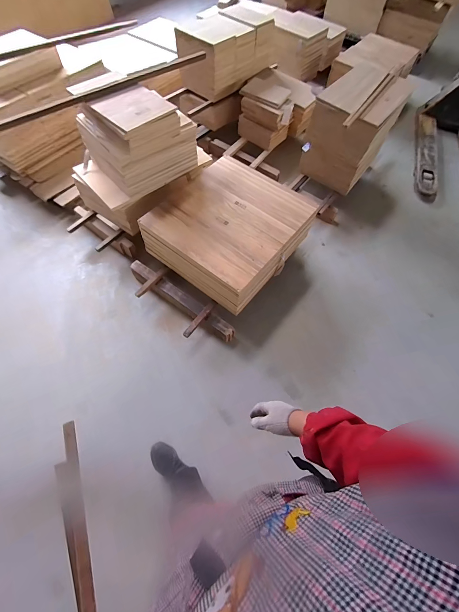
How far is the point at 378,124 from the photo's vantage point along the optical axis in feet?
4.838

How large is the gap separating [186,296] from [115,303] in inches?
17.25

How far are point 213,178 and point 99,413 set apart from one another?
4.407 ft

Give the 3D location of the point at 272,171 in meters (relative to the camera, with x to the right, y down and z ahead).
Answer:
(0.301, -0.943, 1.940)

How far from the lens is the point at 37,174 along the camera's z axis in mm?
1830

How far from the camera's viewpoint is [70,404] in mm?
1309

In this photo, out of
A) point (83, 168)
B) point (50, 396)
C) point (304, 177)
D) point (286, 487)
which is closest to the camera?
point (286, 487)

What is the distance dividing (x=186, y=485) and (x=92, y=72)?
2.537 metres

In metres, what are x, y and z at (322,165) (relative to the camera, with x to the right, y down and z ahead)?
(0.597, -0.908, 1.785)

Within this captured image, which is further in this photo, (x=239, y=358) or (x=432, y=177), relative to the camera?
(x=432, y=177)

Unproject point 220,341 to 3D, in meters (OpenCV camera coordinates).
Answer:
(-0.045, 0.186, 1.463)

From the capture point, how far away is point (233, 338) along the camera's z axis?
1.474 meters

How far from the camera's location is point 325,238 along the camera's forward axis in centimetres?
185.7

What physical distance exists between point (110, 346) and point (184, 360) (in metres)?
0.413

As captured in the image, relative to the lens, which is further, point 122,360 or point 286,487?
point 122,360

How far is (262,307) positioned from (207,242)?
48.8cm

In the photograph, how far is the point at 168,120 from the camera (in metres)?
1.239

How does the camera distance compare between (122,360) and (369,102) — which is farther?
(369,102)

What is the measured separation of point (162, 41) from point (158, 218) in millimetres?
1742

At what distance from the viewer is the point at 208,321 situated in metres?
1.452

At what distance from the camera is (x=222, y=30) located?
1.768 m

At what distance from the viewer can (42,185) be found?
1798 mm

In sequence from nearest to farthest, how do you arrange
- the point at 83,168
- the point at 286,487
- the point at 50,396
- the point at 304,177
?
the point at 286,487 → the point at 50,396 → the point at 83,168 → the point at 304,177
